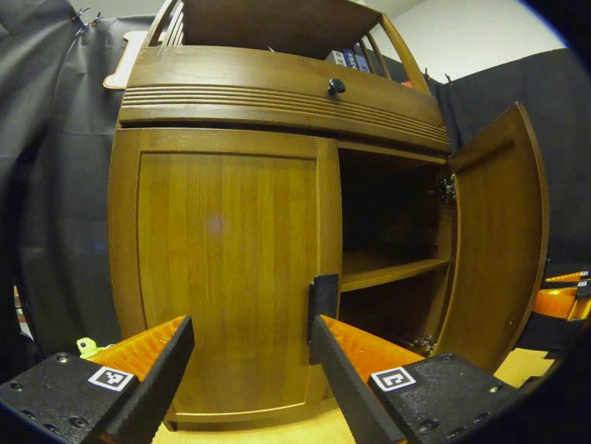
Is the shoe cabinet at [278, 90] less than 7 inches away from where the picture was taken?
No.

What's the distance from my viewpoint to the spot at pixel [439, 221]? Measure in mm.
That's 429 millimetres.

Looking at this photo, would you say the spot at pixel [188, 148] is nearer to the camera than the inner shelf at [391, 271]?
Yes.

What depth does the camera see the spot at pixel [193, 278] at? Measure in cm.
Depth: 23.4 centimetres.

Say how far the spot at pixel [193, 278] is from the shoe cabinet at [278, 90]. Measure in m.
The distance is about 0.270 metres.

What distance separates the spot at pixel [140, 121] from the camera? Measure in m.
I'd say 0.207 metres.

